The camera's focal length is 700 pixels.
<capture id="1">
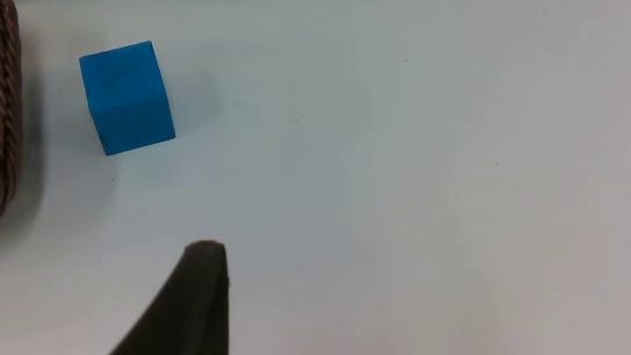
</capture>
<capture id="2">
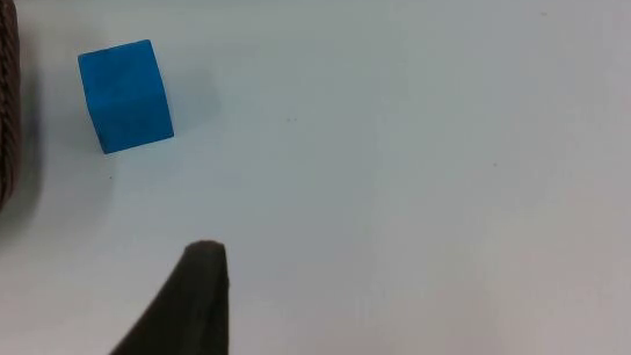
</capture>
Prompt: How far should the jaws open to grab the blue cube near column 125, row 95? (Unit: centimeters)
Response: The blue cube near column 125, row 95 has a width of 4.8 centimeters.

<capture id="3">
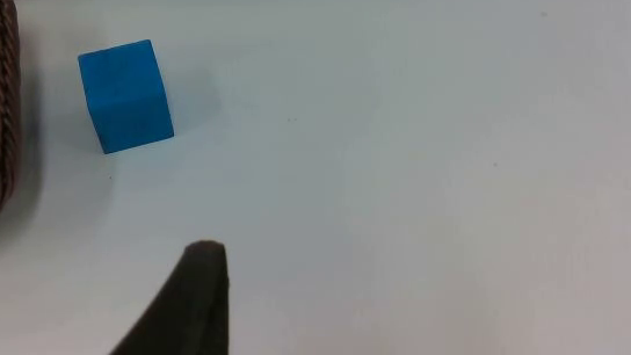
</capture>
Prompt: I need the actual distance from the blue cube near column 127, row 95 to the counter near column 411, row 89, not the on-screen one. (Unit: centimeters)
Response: As the crow flies, the blue cube near column 127, row 95 to the counter near column 411, row 89 is 19.9 centimeters.

